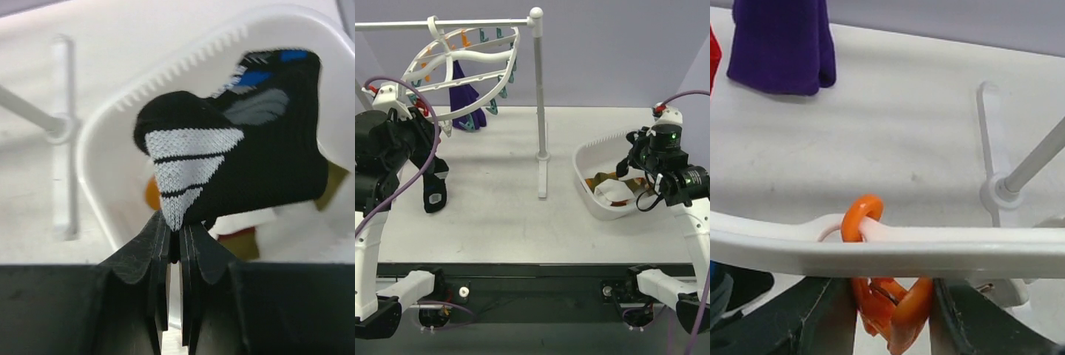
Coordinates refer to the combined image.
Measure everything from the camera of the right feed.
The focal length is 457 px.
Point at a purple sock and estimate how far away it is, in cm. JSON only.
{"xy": [782, 20], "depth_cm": 54.1}
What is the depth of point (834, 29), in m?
0.702
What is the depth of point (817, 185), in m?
0.593
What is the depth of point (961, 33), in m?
0.756
